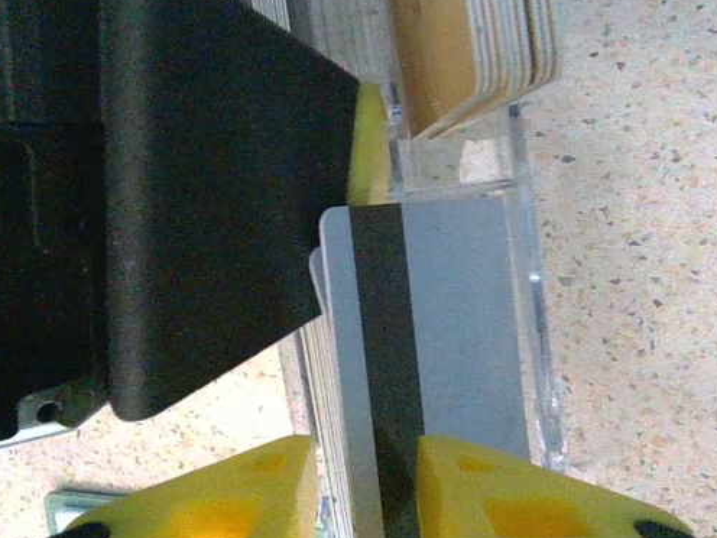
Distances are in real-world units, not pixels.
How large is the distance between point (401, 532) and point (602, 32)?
15.4 cm

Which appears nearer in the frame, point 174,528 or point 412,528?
point 174,528

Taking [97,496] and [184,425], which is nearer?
[184,425]

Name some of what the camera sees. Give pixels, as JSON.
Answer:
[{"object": "pale grey card", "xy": [464, 318]}]

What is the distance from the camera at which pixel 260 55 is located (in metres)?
0.070

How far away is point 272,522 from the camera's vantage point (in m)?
0.065

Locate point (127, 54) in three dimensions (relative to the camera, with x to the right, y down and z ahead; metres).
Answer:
(-0.025, -0.024, 0.061)

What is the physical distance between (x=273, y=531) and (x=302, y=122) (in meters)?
0.051

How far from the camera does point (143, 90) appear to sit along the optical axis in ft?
0.205

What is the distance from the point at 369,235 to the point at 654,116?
0.125 m

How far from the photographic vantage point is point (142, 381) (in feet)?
0.242

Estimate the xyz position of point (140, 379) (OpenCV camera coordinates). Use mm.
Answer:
(-28, 14, 74)

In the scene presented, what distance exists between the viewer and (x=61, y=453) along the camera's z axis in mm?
278

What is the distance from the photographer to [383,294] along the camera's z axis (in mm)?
91

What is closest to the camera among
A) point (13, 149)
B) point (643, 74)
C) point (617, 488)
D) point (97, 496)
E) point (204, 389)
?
point (13, 149)

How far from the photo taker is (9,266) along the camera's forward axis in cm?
6.6

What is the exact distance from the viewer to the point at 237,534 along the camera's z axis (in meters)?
0.071
